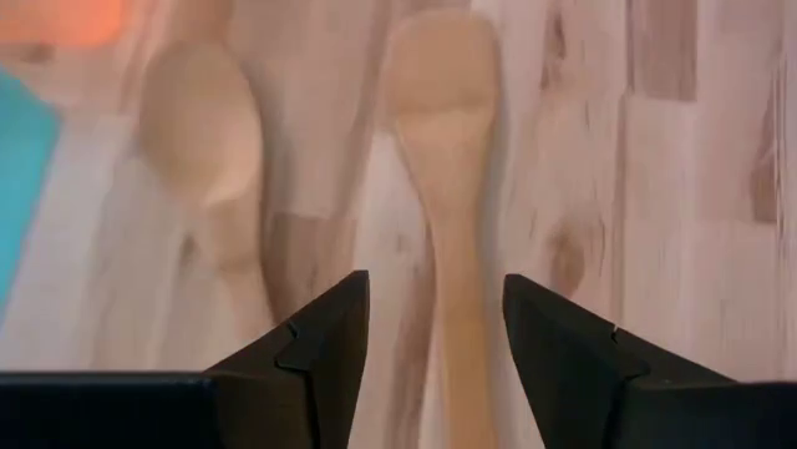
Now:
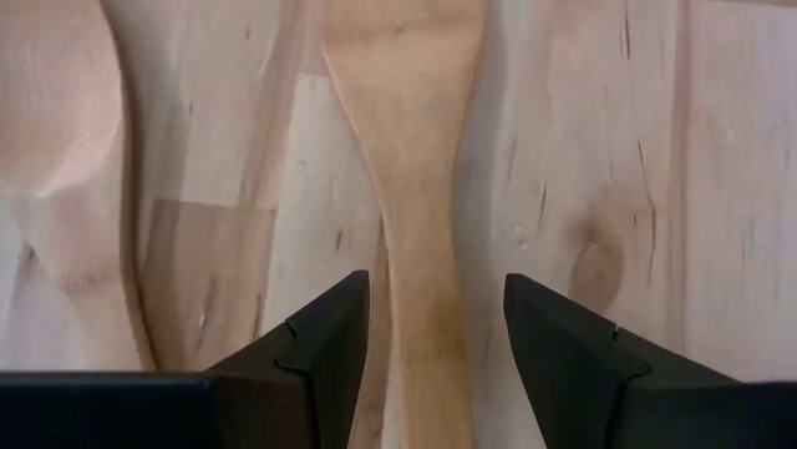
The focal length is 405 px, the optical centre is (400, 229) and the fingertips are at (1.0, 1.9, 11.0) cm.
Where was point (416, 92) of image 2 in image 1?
[453, 148]
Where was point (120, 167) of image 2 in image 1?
[256, 190]
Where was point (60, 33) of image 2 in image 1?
[219, 100]
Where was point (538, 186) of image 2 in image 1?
[529, 210]
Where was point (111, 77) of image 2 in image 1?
[253, 130]
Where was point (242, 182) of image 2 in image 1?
[334, 202]
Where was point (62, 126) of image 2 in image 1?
[219, 161]
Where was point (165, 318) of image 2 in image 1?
[282, 293]
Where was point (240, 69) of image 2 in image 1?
[335, 127]
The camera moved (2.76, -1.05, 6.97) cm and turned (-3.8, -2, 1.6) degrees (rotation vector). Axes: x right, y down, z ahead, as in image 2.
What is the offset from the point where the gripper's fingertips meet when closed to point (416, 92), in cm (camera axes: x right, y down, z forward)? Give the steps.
In image 1: (453, 148)
Lens distortion: small
Corrected for the turn = (453, 148) rotated by (3.8, 2, -1.6) degrees = (466, 117)
Disparity in x = 466 − 416 = 50 px
Pixels from centre = 466 − 400 = 66 px
Depth = (focal length × move right − pixels from centre × move ahead) / disparity = (405 × 2.76 − 66 × 6.97) / 50 = (1117.8 − 460.02) / 50 = 657.78 / 50 = 13.2 cm
Right of the camera = (x − centre x) × depth / focal length = (416 − 400) × 13.2 / 405 = 0.5 cm
Down from the camera = (y − centre y) × depth / focal length = (92 − 229) × 13.2 / 405 = -4.5 cm
Offset = (right, down, depth) − fingertips = (0.5, -4.5, 13.2) − (1.0, 1.9, 11.0) = (-0.5, -6.4, 2.2) cm
Would the fingertips close on that exact spot? no
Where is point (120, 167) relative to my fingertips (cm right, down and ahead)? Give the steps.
In image 1: (256, 190)
Lens distortion: small
Corrected for the turn = (256, 190) rotated by (3.8, 2, -1.6) degrees = (269, 167)
Disparity in x = 269 − 120 = 149 px
Pixels from centre = 269 − 400 = -131 px
Depth = (focal length × move right − pixels from centre × move ahead) / disparity = (405 × 2.76 − (-131) × 6.97) / 149 = (1117.8 − (-913.07)) / 149 = 2030.87 / 149 = 13.6 cm
Right of the camera ≈ -9.6 cm
Down from the camera ≈ -2.1 cm
Offset = (right, down, depth) − fingertips = (-9.6, -2.1, 13.6) − (1.0, 1.9, 11.0) = (-10.6, -4.0, 2.6) cm
Would the fingertips close on that exact spot? no
